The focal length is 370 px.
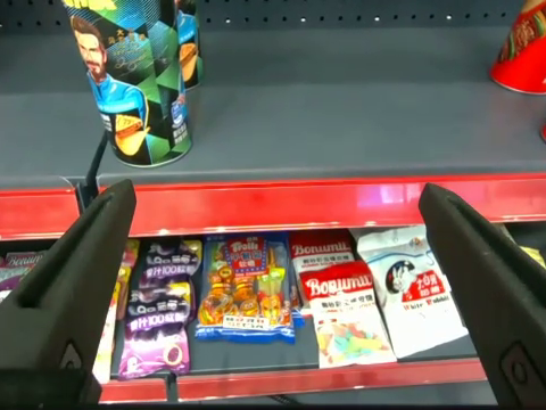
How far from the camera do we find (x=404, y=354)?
2.013 ft

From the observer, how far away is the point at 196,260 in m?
0.682

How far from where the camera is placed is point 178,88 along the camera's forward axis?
27.0 cm

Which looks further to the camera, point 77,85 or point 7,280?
point 7,280

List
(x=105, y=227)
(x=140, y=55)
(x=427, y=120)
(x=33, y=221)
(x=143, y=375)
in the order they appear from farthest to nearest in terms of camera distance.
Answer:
(x=143, y=375) > (x=427, y=120) > (x=33, y=221) > (x=140, y=55) > (x=105, y=227)

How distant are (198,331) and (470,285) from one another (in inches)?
21.71

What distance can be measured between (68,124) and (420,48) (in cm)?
40.8

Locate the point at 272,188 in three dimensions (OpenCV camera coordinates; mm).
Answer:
(-1, -12, 287)

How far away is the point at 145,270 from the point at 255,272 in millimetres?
205

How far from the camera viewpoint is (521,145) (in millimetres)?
333

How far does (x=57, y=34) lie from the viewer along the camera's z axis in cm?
45.3

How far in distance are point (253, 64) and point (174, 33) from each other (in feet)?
0.609

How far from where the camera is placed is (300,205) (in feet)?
0.970

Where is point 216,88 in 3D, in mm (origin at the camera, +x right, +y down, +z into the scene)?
(-59, -120, 384)

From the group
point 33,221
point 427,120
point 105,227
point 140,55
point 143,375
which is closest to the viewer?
point 105,227

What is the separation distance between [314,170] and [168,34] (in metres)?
0.142

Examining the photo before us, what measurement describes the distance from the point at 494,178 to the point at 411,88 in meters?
0.137

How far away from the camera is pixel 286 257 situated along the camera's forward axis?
2.287 feet

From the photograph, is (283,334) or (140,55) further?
(283,334)

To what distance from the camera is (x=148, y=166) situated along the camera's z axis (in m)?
0.291

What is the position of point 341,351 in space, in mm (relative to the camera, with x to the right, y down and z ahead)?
(109, 234, 601)

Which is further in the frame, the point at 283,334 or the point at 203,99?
the point at 283,334

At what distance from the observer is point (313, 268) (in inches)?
26.55
